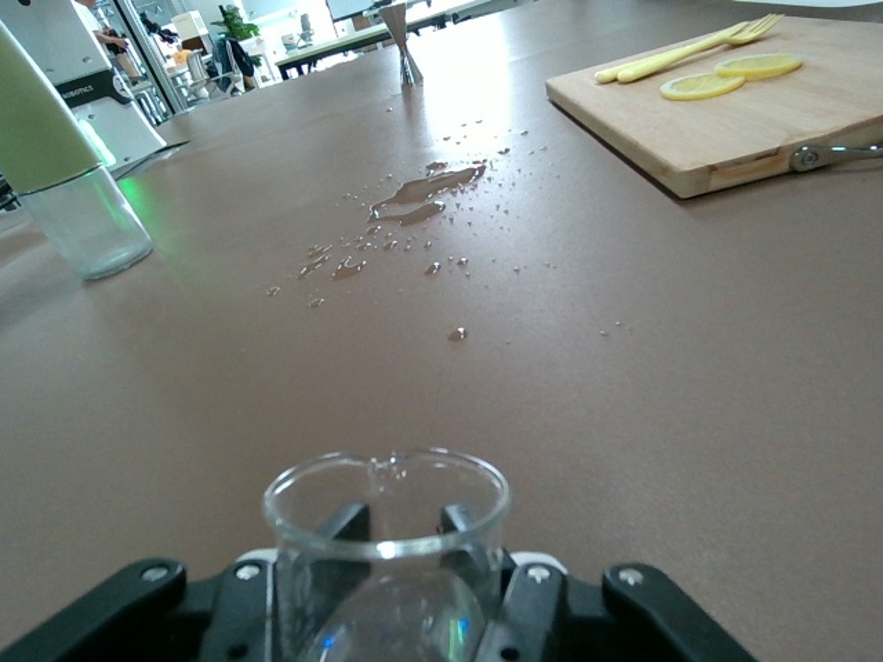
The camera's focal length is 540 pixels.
Prompt: What does the arm have to do, in the gripper's frame, to bring its fingertips to the wooden cutting board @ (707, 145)? A rough figure will do.
Response: 17 centimeters right, 15 centimeters up, 17 centimeters forward

